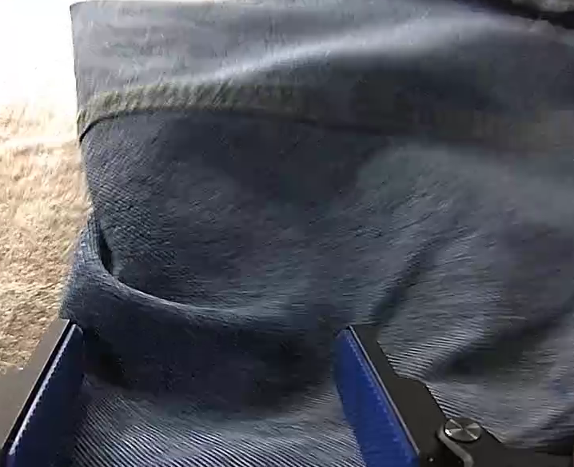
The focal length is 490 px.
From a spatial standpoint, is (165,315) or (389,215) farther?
(389,215)

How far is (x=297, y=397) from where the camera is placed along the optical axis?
4.75 inches

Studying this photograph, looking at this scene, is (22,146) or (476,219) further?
(22,146)

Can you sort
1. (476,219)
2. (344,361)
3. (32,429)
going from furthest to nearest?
(476,219) > (344,361) > (32,429)

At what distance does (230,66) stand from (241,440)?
0.126m

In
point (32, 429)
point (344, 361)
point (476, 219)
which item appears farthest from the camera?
point (476, 219)

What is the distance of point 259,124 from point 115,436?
0.104 metres

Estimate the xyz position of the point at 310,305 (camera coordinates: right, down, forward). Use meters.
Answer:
(0.007, 0.019, 0.132)

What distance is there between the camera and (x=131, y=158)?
0.143 m

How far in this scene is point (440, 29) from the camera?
195 millimetres

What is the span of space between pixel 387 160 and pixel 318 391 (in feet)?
0.265

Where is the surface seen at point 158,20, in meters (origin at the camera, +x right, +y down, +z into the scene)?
(-0.053, -0.091, 0.191)

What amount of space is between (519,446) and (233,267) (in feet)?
0.296

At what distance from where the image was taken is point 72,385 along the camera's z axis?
0.100m

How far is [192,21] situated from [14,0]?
8.88 inches

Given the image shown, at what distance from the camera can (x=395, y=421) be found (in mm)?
83

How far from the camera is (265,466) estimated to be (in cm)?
9.7

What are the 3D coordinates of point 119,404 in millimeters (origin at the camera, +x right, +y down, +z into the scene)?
(-40, 43, 112)

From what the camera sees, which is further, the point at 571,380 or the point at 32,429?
the point at 571,380

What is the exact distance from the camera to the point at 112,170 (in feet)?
0.464

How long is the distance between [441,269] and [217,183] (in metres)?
0.071

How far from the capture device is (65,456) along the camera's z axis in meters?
0.096

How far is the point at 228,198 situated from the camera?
14.6cm
